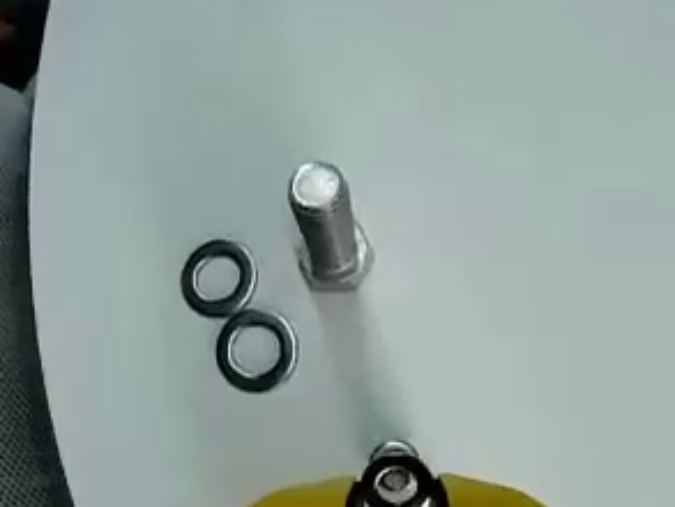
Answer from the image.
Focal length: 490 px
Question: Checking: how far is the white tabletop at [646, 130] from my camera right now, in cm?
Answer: 24.0 centimetres or so.

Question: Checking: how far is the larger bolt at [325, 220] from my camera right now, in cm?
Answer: 15.4 centimetres or so.

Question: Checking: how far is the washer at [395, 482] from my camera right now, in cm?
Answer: 12.1 centimetres or so.

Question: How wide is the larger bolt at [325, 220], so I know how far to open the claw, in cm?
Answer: Approximately 2.0 centimetres.

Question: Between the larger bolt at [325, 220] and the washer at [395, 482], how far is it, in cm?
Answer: Somewhere around 8.3 centimetres.

